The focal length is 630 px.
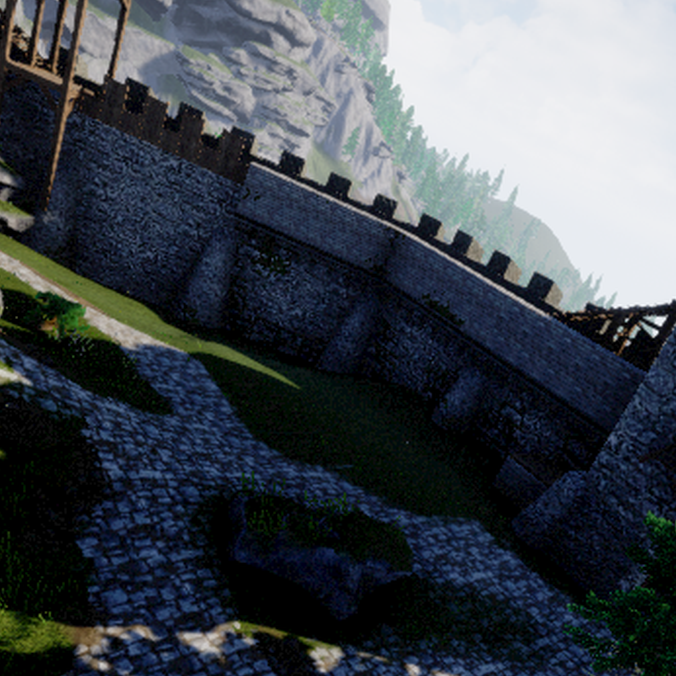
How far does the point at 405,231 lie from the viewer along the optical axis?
34.0 m

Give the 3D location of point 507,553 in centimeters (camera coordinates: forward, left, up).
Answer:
(1989, -574, -734)

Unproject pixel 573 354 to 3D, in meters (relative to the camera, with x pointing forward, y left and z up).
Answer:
(24.95, -9.80, -0.70)

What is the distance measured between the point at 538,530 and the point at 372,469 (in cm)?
639

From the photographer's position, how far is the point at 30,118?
1410 inches

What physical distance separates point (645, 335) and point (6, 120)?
32.5m

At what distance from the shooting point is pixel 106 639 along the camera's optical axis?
39.9 feet

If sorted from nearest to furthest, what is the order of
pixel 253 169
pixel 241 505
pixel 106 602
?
pixel 106 602, pixel 241 505, pixel 253 169

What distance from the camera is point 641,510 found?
1902 cm

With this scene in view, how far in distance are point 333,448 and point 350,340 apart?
12471 mm

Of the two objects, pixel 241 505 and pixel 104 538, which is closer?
pixel 104 538

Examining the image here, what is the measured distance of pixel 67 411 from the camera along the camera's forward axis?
55.9 feet

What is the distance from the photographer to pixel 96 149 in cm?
3568

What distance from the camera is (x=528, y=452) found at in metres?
26.6

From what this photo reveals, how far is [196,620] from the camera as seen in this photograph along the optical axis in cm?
1317

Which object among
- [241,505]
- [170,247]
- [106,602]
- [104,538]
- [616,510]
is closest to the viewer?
[106,602]

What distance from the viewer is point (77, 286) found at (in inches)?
1270

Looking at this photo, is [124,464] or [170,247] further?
[170,247]

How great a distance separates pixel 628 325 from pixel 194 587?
2051cm

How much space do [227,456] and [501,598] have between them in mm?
9393

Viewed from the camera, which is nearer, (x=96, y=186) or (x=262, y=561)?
(x=262, y=561)

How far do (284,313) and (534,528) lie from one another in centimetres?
1975

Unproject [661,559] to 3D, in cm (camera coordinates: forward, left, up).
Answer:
(1118, -642, -439)
